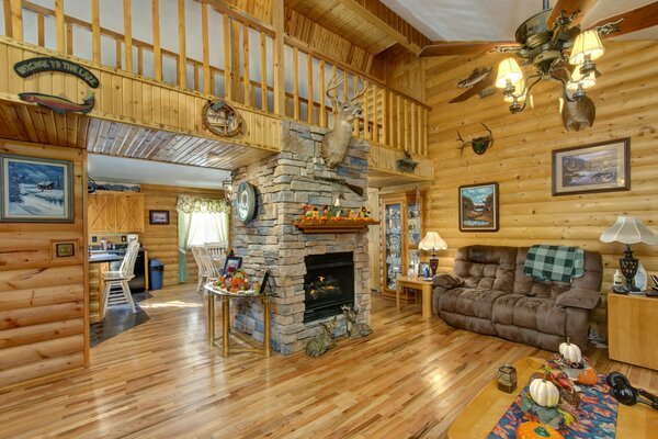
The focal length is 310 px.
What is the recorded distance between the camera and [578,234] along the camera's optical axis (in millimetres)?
3805

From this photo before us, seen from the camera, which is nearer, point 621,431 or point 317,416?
point 621,431

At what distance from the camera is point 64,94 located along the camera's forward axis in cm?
208

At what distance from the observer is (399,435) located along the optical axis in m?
1.96

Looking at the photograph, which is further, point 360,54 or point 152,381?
point 360,54

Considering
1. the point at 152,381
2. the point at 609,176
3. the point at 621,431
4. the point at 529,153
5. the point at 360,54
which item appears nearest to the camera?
the point at 621,431

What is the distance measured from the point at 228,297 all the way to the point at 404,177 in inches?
129

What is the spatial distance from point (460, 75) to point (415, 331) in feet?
13.2

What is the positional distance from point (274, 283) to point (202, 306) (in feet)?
8.85

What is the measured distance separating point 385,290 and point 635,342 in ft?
11.0

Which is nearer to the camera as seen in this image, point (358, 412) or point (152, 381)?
point (358, 412)

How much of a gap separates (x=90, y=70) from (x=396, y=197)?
4.51 m

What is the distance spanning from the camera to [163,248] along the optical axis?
293 inches

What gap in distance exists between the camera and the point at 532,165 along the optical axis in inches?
165

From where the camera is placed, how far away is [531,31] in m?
1.89

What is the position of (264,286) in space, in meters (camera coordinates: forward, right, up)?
(3.19, -0.66, -0.70)

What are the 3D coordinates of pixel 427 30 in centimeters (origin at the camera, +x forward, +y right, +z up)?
(446, 142, 273)

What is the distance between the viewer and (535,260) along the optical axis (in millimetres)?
3834

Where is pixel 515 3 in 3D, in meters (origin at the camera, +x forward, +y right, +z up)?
(2.93, 1.77, 2.04)

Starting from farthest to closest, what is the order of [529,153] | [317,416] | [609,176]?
[529,153] > [609,176] > [317,416]

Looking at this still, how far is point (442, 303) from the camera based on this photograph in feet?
13.4

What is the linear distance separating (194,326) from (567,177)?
5218 mm

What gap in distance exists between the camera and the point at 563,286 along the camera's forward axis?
11.8 feet
